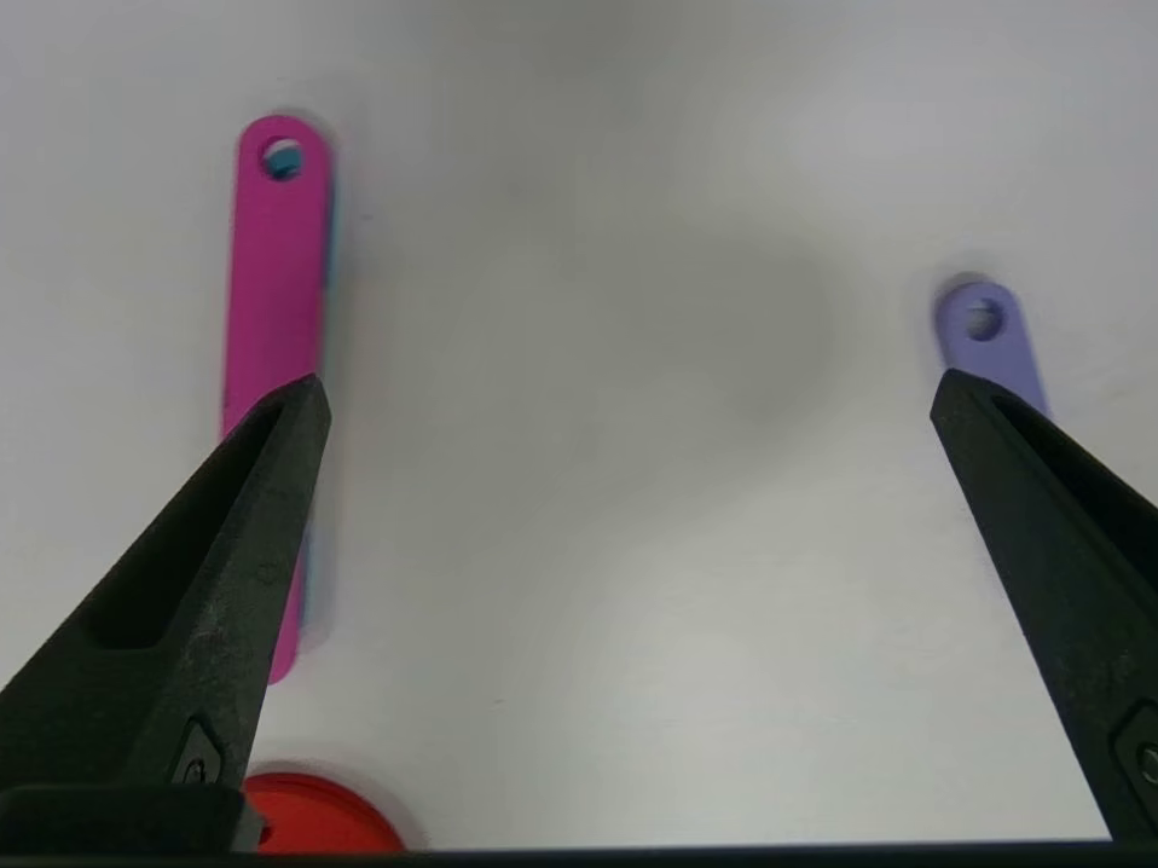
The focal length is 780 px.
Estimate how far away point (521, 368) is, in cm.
18.7
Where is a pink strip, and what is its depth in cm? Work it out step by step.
Pixel: (282, 207)
Endpoints: (231, 273), (324, 278)
Apparent size = √((324 − 231)² + (278 − 273)²) = 93 px
Actual size ≈ 2.0 cm
Depth = focal length × actual size ÷ apparent size = 780 × 2.0 ÷ 93 = 16.8 cm
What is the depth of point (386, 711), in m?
0.20
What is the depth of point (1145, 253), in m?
0.18
